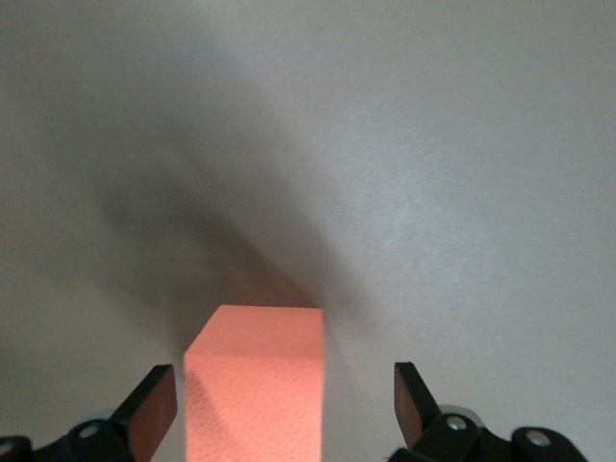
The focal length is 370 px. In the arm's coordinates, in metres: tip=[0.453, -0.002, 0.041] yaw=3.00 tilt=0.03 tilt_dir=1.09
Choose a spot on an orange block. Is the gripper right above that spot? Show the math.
Orange block: at (253, 365)
Spot straight below the gripper: (285, 368)
Gap right in the picture: about -0.013 m
Gap up in the picture: about 0.007 m
Picture right, in the arm's axes = (cos(yaw), sin(yaw)) = (cos(3.00), sin(3.00)) = (-0.990, 0.141)
Picture up, in the arm's axes = (-sin(yaw), cos(yaw)) = (-0.141, -0.990)
Move = gap right * picture right + gap up * picture up = -0.013 * (-0.990, 0.141) + 0.007 * (-0.141, -0.990) = (0.012, -0.009) m
Target = tip + move = (0.453, -0.002) + (0.012, -0.009) = (0.465, -0.011) m
Distance to move = sqrt(0.012^2 + (-0.009)^2) = 0.015 m
Lined up (within 0.02 m)? 0.015 < 0.02, so yes
